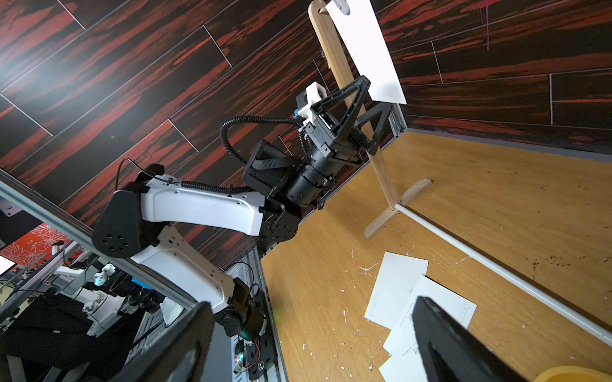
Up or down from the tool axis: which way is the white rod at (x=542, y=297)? down
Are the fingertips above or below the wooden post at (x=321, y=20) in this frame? below
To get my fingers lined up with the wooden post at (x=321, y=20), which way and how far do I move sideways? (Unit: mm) right 15 millimetres
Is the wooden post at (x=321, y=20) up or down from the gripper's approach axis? up
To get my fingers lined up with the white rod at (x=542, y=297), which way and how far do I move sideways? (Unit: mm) right 336 millimetres
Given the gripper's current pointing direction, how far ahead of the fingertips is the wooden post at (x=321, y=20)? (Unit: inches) about 13.6 inches
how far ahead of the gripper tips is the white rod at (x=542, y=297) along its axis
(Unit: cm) about 15.2 centimetres
